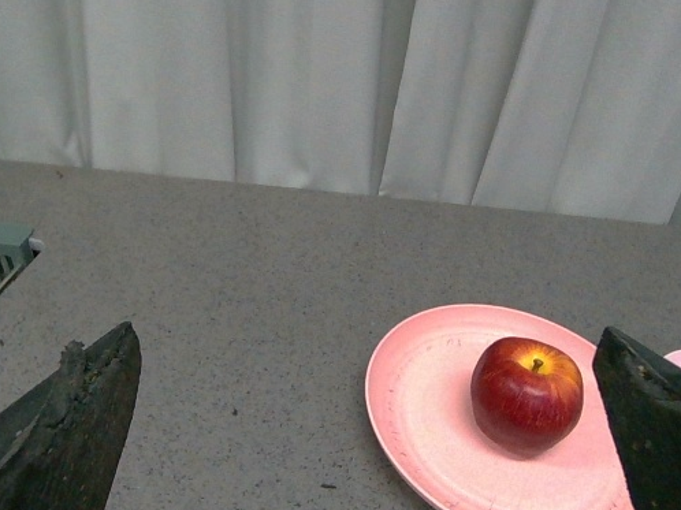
1. Can you tell how far the spot at pixel [142, 23] is from the camera in millimetres?
640
2. What distance is the spot at pixel [242, 207] from the camera at in millimetres?
698
3. Let me know the depth of the spot at pixel [300, 220]. In millimetres, please.
681
4. What's the distance between the spot at pixel [674, 136] and the spot at pixel [300, 220] in millimetres?
477
5. How far apart, point to point, are the spot at pixel [378, 70] and the spot at pixel [142, 23] in millimetres?
290
6. Would the spot at pixel [378, 70] be farther from the viewpoint than the spot at pixel [73, 337]?
Yes
